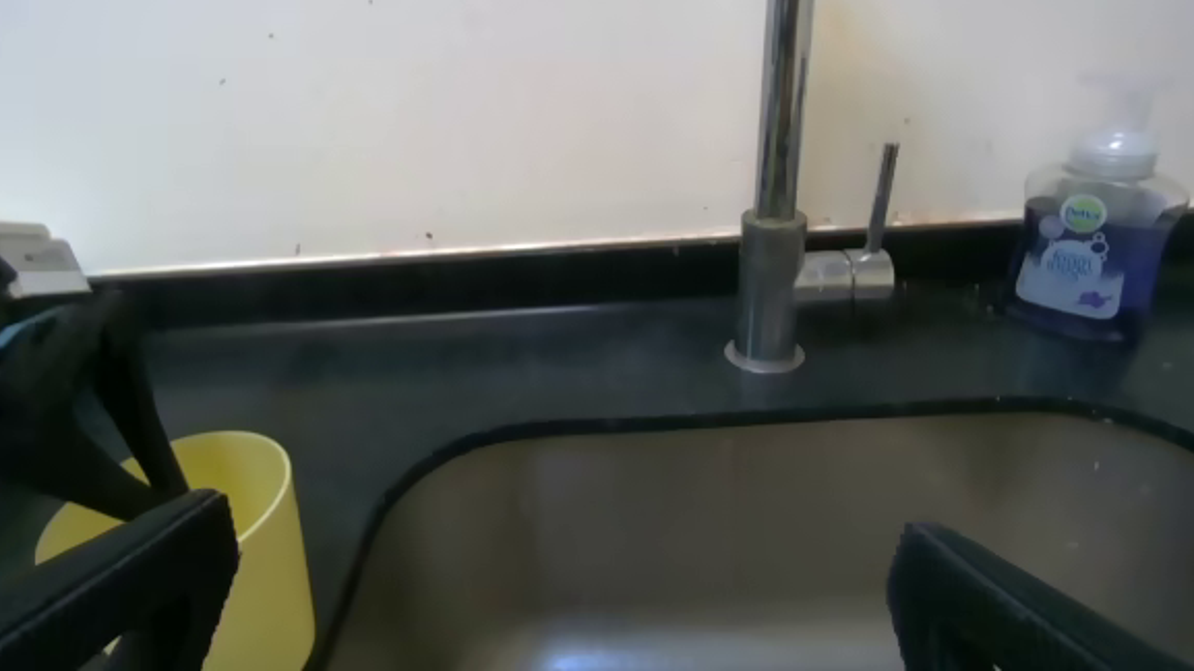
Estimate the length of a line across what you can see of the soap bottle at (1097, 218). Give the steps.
Actual size: about 17.3 cm
Opposite edges: (1057, 333), (1148, 79)
Size in the image = sqrt((1148 - 1057)^2 + (333 - 79)^2) = 270 px
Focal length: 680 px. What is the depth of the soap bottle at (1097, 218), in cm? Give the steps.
Depth = focal length * actual size / size in the image = 680 * 17.3 / 270 = 43.6 cm
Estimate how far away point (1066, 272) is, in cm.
42.4
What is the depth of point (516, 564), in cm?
35.3
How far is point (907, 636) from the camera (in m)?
0.094
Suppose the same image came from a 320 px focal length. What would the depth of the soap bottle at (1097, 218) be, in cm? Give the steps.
Depth = focal length * actual size / size in the image = 320 * 17.3 / 270 = 20.5 cm
